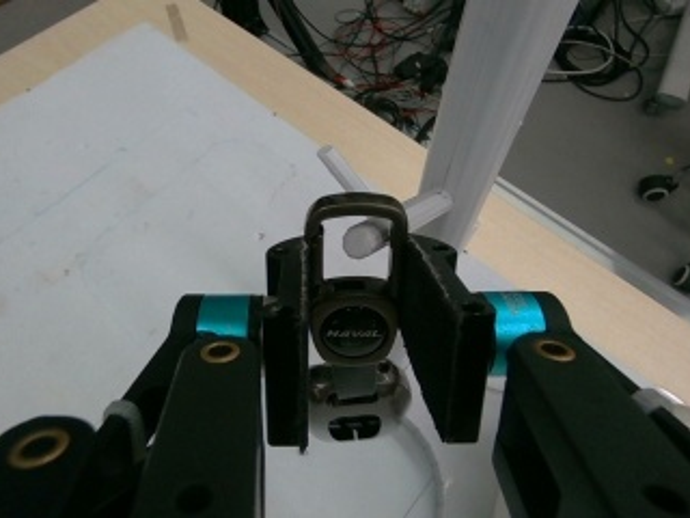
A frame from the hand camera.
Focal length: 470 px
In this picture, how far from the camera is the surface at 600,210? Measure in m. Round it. 1.18 metres.
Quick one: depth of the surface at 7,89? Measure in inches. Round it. 17 inches.
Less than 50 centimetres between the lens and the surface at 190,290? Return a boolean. True
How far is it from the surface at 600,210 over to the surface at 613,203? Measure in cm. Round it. 4 centimetres.
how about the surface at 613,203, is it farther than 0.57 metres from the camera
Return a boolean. True
